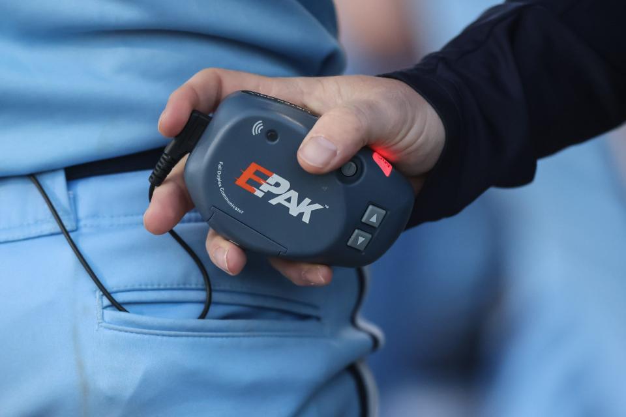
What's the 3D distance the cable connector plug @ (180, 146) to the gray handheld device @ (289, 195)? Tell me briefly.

distance from the cable connector plug @ (180, 146) to the gray handheld device @ (289, 195) is roughly 4.7cm

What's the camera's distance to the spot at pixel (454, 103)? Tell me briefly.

The spot at pixel (454, 103) lies at roughly 40.3cm from the camera.

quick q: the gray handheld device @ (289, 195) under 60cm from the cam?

Yes.

